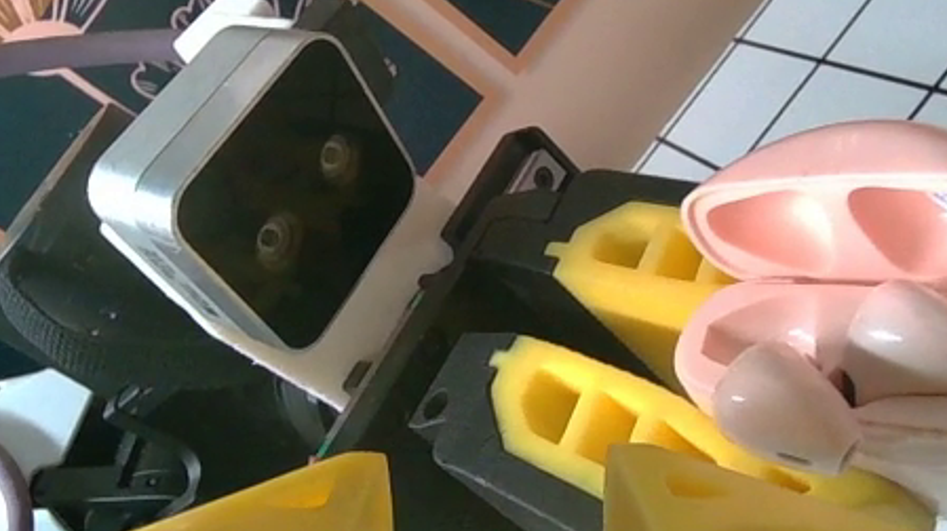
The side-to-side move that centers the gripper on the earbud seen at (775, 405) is 3 centimeters to the right.
